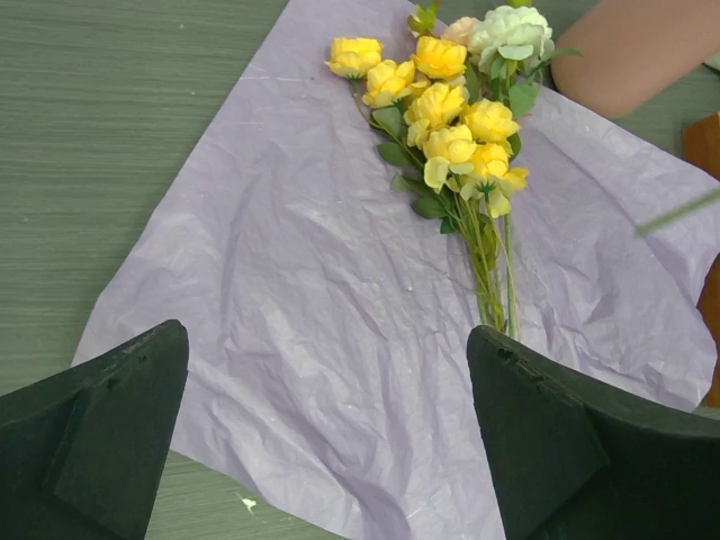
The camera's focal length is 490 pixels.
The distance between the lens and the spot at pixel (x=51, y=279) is 15 inches.
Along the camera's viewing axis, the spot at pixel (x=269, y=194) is 18 inches out.
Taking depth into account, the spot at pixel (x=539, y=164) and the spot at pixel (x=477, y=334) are 18 inches apart.
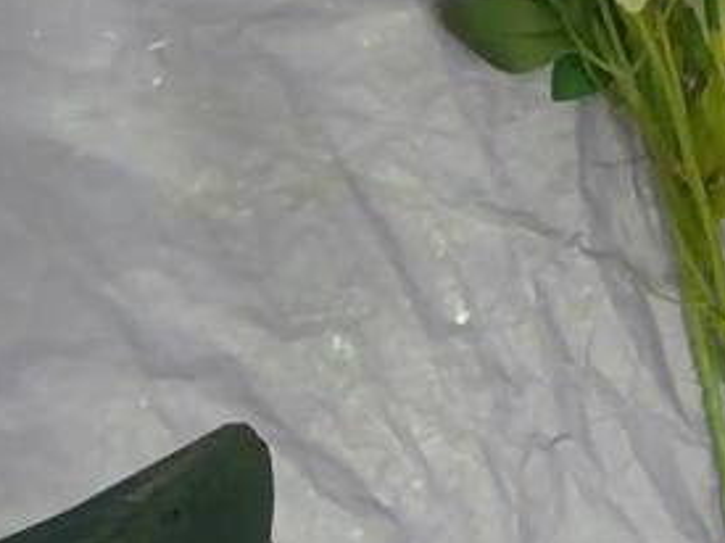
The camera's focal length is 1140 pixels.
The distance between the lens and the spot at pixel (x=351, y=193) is 13 inches.
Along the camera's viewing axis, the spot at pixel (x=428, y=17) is 13 inches out.
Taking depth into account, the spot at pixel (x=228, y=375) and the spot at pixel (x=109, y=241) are 2 inches apart.
